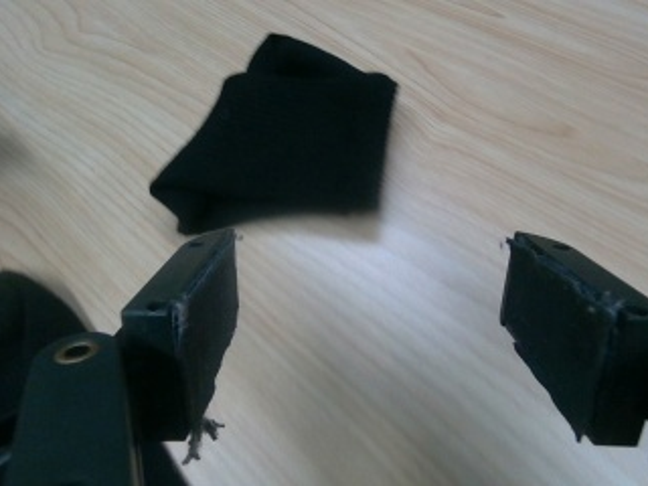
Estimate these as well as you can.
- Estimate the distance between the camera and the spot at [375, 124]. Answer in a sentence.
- The camera is separated from the spot at [375, 124] by 19.7 centimetres.
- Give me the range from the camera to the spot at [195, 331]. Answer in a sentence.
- From the lens, the spot at [195, 331] is about 7.5 centimetres away.
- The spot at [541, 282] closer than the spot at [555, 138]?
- Yes
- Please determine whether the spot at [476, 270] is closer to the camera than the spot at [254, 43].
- Yes
